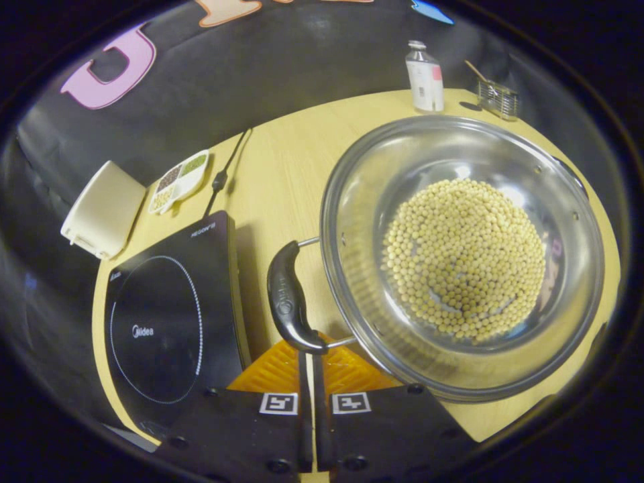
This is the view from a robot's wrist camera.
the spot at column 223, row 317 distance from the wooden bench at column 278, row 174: 23.8 cm
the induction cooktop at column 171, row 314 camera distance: 15.2 cm
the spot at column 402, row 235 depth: 19.0 cm
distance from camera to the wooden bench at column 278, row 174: 29.9 cm
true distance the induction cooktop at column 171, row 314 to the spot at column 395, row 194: 25.3 cm
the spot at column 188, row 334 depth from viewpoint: 14.0 cm
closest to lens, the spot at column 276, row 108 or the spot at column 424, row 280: The spot at column 424, row 280
